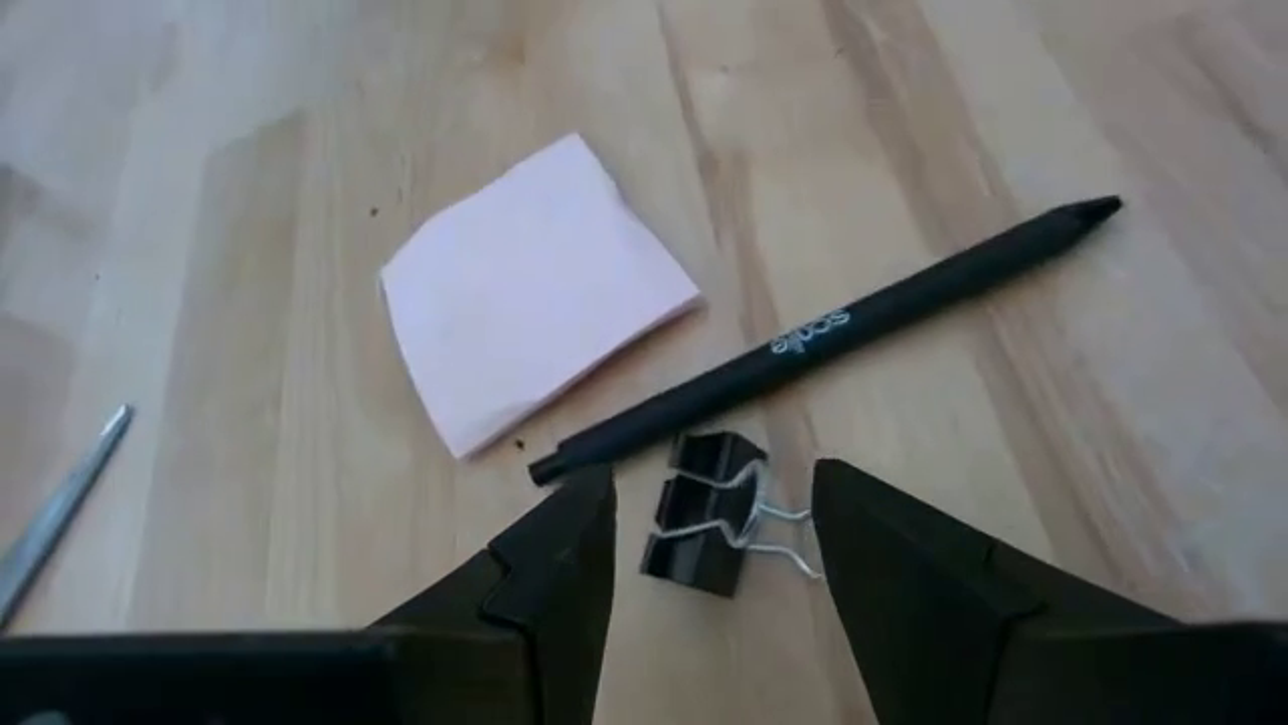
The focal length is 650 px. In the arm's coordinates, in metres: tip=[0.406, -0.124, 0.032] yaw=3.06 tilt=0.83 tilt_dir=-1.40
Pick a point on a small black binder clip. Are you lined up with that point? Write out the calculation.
Small black binder clip: at (697, 532)
Spot straight below the gripper: (734, 519)
Error right in the image ≈ -0.008 m
Error up in the image ≈ -0.003 m
Image right, in the arm's axes = (cos(yaw), sin(yaw)) = (cos(3.06), sin(3.06)) = (-0.997, 0.082)
Image up, in the arm's axes = (-sin(yaw), cos(yaw)) = (-0.082, -0.997)
Move = error right × image right + error up × image up = -0.008 × (-0.997, 0.082) + (-0.003) × (-0.082, -0.997) = (0.008, 0.002) m
Target = tip + move = (0.406, -0.124) + (0.008, 0.002) = (0.414, -0.122) m
Length of the move = √(0.008² + 0.002²) = 0.008 m
Lined up (within 0.02 m)? 0.008 < 0.02, so yes
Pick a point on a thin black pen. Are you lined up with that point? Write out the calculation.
Thin black pen: at (836, 331)
Spot straight below the gripper: (734, 519)
Error right in the image ≈ 0.025 m
Error up in the image ≈ 0.040 m
Image right, in the arm's axes = (cos(yaw), sin(yaw)) = (cos(3.06), sin(3.06)) = (-0.997, 0.082)
Image up, in the arm's axes = (-sin(yaw), cos(yaw)) = (-0.082, -0.997)
Move = error right × image right + error up × image up = 0.025 × (-0.997, 0.082) + 0.040 × (-0.082, -0.997) = (-0.028, -0.038) m
Target = tip + move = (0.406, -0.124) + (-0.028, -0.038) = (0.378, -0.162) m
Length of the move = √((-0.028)² + (-0.038)²) = 0.047 m
Lined up (within 0.02 m)? 0.047 ≥ 0.02, so no
